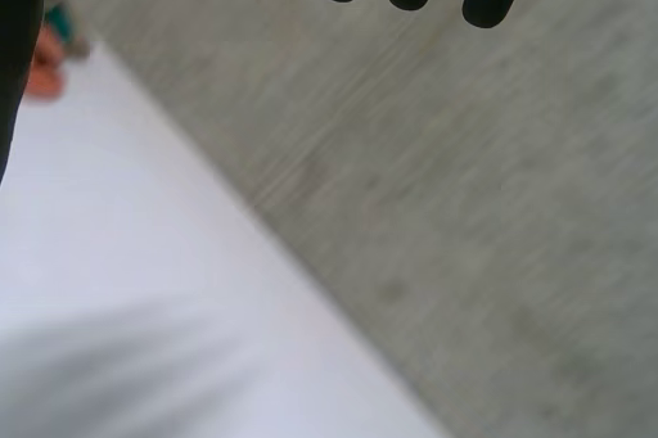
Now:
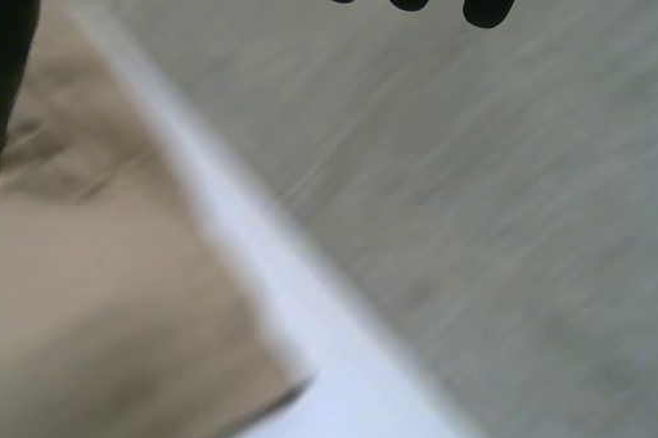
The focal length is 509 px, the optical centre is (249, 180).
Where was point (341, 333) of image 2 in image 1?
[312, 328]
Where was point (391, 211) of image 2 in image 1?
[359, 214]
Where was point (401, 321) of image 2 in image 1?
[368, 324]
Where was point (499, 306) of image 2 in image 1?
[463, 306]
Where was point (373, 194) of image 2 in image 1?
[342, 197]
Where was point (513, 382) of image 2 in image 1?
[477, 382]
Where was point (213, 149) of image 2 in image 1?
[184, 150]
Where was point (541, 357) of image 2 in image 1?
[504, 356]
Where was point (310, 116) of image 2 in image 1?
[282, 121]
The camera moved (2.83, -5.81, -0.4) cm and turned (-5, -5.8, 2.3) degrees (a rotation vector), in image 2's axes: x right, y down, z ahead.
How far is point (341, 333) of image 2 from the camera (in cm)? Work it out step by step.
Match in image 1: (312, 328)
Lens distortion: small
With the camera's turn undone = (312, 328) rotated by (5, 5.8, -2.3) degrees = (368, 279)
Disparity in y = 279 − 333 = -54 px
Pixels from centre = 279 − 180 = 99 px
Depth = (focal length × move down − pixels from centre × move ahead) / disparity = (509 × (-5.81) − 99 × (-0.4)) / (-54) = (-2957.29 − (-39.6)) / (-54) = -2917.69 / (-54) = 54.0 cm
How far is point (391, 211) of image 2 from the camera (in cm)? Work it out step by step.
Match in image 1: (359, 214)
Lens distortion: small
With the camera's turn undone = (359, 214) rotated by (5, 5.8, -2.3) degrees = (415, 164)
Disparity in y = 164 − 211 = -47 px
Pixels from centre = 164 − 180 = -16 px
Depth = (focal length × move down − pixels from centre × move ahead) / disparity = (509 × (-5.81) − (-16) × (-0.4)) / (-47) = (-2957.29 − 6.4) / (-47) = -2963.69 / (-47) = 63.1 cm
